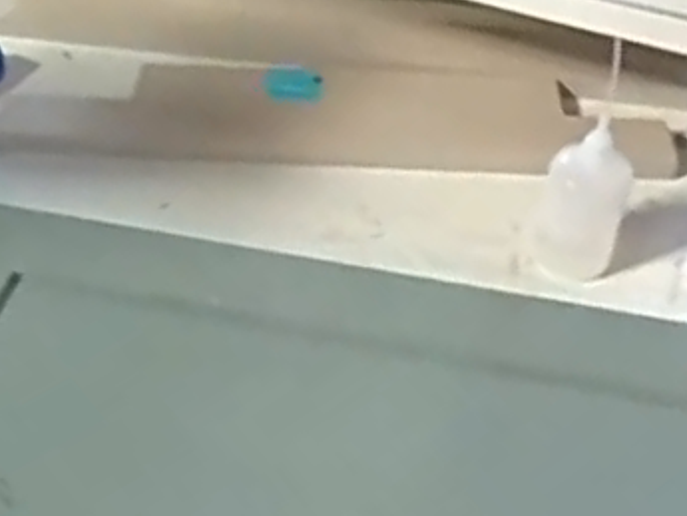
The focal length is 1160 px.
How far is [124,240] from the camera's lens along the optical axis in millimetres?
751

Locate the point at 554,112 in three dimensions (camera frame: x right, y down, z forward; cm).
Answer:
(16.0, -11.1, 90.7)

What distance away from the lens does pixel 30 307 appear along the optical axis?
68.2 centimetres

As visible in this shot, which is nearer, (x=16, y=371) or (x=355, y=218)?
(x=16, y=371)

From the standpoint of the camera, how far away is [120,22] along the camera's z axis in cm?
98.5

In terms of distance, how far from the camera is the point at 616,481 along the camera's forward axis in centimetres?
62.1

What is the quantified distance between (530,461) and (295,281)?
0.194 m

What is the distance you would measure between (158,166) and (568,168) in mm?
284

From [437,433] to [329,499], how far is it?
0.072 meters

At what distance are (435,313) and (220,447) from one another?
17.7 cm

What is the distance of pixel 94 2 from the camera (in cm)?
98.6

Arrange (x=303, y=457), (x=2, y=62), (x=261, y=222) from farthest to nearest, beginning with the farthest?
(x=2, y=62), (x=261, y=222), (x=303, y=457)

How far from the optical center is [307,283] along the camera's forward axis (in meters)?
0.736

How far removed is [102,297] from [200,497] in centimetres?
16.0

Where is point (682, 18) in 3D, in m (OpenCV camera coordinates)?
(0.216, -0.153, 0.775)

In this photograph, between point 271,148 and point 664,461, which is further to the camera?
point 271,148

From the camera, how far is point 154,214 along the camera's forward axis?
784 millimetres

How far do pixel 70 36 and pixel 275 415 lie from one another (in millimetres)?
479

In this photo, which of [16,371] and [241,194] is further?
[241,194]

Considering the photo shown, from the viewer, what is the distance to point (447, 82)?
0.901 m

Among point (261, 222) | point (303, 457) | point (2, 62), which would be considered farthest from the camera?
point (2, 62)

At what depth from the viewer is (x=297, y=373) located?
2.158 ft

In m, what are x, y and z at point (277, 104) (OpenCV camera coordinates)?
(-0.050, -0.115, 0.872)
